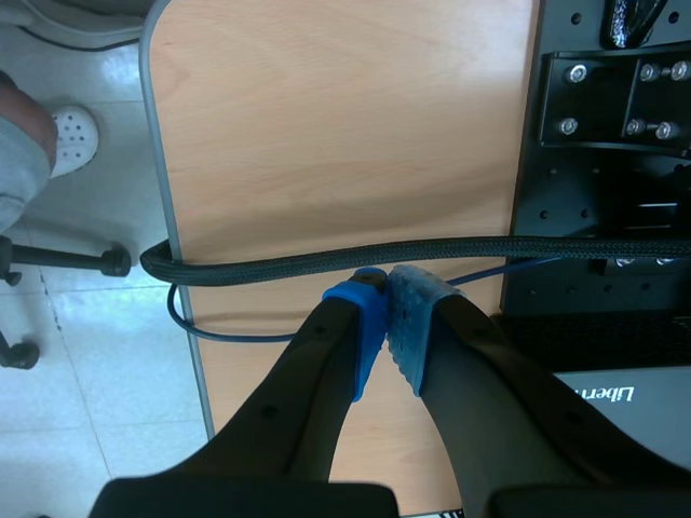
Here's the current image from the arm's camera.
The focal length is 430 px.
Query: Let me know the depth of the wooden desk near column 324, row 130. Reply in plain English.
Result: The range from the camera to the wooden desk near column 324, row 130 is 27.1 cm.
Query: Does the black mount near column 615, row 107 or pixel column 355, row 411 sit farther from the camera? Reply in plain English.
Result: Given the black mount near column 615, row 107 and pixel column 355, row 411, the farther one from the lens is pixel column 355, row 411.
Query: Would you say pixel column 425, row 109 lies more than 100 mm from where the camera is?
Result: yes
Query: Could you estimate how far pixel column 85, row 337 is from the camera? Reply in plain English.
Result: Pixel column 85, row 337 is at a depth of 106.2 cm.
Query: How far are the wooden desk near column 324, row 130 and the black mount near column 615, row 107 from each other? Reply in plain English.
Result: The segment joining the wooden desk near column 324, row 130 and the black mount near column 615, row 107 has a length of 18.1 cm.
